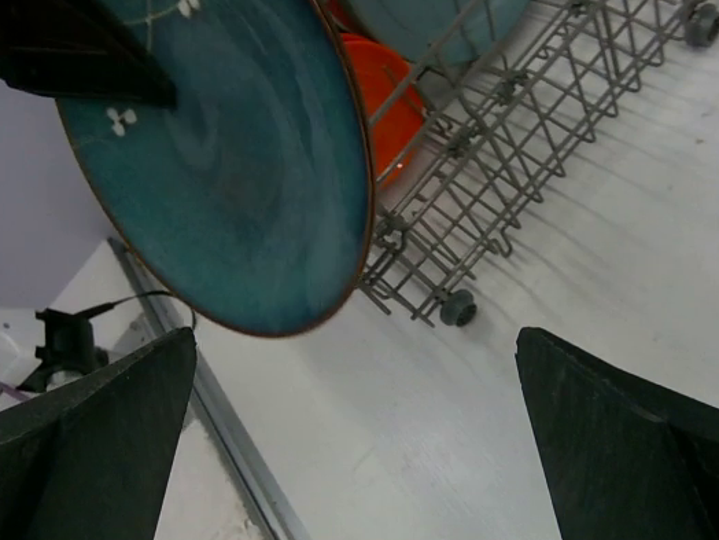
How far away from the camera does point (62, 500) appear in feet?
0.274

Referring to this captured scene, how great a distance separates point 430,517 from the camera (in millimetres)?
450

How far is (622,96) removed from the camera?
0.496 metres

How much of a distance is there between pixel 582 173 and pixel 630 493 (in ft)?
1.473

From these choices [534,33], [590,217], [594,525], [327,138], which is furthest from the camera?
[534,33]

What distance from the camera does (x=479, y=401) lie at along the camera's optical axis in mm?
464

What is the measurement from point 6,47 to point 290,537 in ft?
1.486

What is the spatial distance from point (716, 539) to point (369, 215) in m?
0.162

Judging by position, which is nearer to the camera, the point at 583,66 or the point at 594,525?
the point at 594,525

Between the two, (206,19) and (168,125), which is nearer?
(206,19)

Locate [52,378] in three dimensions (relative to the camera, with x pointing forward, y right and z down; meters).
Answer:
(0.560, -0.319, 0.113)

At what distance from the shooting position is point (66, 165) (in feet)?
2.500

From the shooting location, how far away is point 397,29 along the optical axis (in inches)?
20.26

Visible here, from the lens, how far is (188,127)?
0.273m

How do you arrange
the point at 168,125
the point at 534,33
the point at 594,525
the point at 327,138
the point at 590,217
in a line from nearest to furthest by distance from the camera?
the point at 594,525, the point at 327,138, the point at 168,125, the point at 590,217, the point at 534,33

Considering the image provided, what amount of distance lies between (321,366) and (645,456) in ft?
1.618

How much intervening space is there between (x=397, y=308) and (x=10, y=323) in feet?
1.255

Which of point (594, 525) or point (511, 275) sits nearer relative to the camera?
point (594, 525)

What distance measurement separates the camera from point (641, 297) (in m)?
0.426

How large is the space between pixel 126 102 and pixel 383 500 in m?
0.379

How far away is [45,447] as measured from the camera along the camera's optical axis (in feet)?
0.260

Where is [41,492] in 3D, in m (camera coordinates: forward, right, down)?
(0.078, -0.046, 0.032)

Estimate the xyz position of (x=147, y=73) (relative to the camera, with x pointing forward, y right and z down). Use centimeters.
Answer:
(26.0, -10.4, -9.6)
